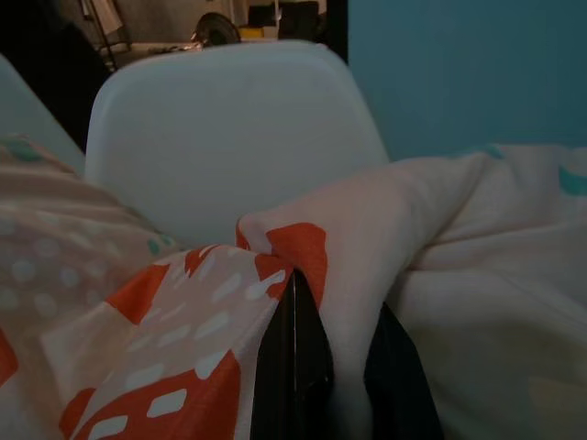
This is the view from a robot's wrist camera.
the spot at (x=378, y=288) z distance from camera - 8.3 cm
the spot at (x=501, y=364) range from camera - 9.4 cm
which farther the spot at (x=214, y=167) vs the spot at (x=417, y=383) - the spot at (x=214, y=167)
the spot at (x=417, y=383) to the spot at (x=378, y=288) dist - 2.1 cm
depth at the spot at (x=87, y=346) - 17.9 cm
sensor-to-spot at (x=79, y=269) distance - 20.9 cm
